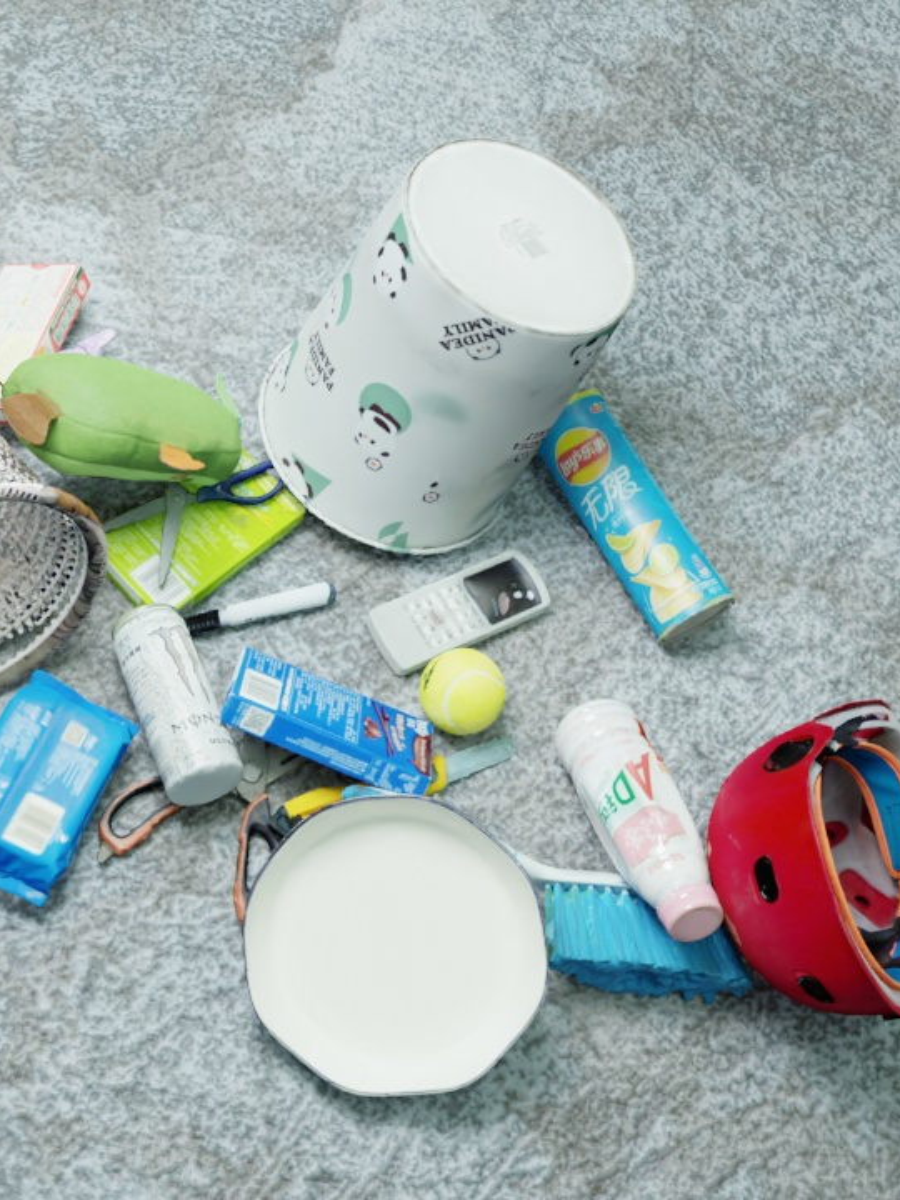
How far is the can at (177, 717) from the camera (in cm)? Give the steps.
Opposite edges: (140, 606), (213, 800)
True size across the line of sight ≈ 15.2 cm
Size in pixels = √((213 − 140)² + (800 − 606)²) = 207 px
Focal length ≈ 1530 px
Depth = focal length × true size ÷ size in pixels = 1530 × 15.2 ÷ 207 = 112.3 cm
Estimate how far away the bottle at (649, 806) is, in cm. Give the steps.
Opposite edges: (583, 702), (701, 938)
True size across the line of sight ≈ 18.9 cm
Size in pixels = √((701 − 583)² + (938 − 702)²) = 264 px
Depth = focal length × true size ÷ size in pixels = 1530 × 18.9 ÷ 264 = 109.5 cm
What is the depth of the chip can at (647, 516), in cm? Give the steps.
Opposite edges: (562, 412), (701, 625)
True size across the line of sight ≈ 20.9 cm
Size in pixels = √((701 − 562)² + (625 − 412)²) = 254 px
Depth = focal length × true size ÷ size in pixels = 1530 × 20.9 ÷ 254 = 125.9 cm
